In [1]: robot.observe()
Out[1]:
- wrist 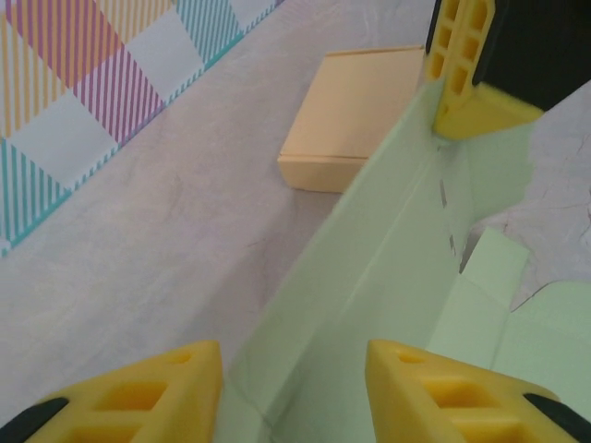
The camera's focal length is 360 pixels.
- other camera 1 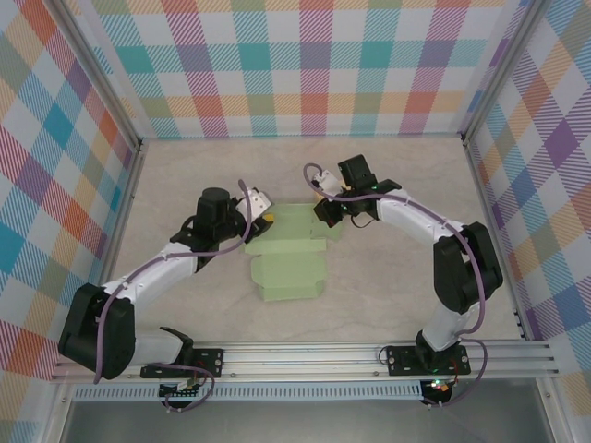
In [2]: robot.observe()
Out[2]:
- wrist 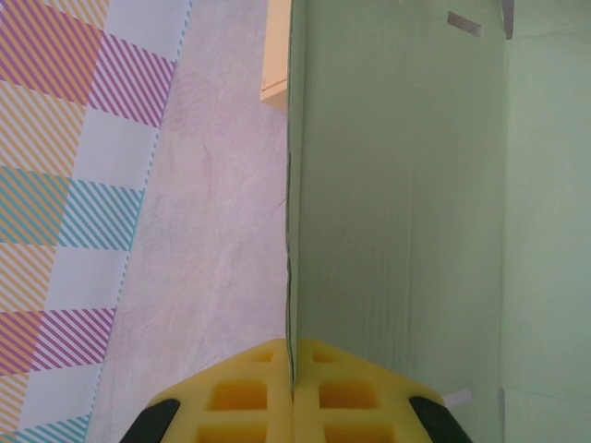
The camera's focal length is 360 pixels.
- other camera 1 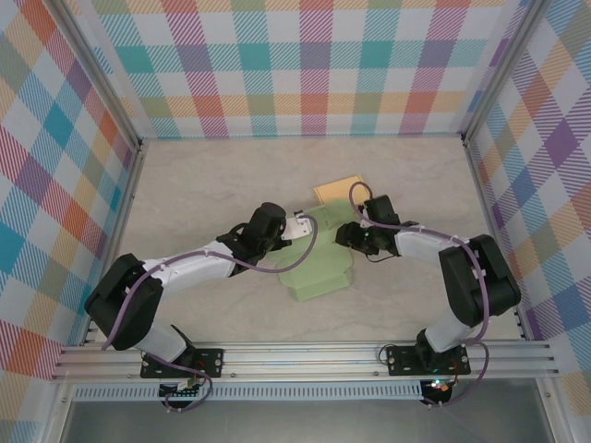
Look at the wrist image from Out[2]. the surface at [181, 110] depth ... 418 mm
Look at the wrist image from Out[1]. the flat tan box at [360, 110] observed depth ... 314 mm
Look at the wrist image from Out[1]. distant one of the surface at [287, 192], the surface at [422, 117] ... the surface at [287, 192]
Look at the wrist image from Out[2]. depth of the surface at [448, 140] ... 142 mm
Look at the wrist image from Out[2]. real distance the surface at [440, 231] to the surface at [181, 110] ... 359 mm
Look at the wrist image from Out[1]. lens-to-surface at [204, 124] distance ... 441 mm
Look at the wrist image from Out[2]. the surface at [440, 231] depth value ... 140 mm
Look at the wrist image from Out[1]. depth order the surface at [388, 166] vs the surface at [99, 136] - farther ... the surface at [99, 136]
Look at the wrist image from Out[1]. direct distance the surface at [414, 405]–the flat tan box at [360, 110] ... 286 mm
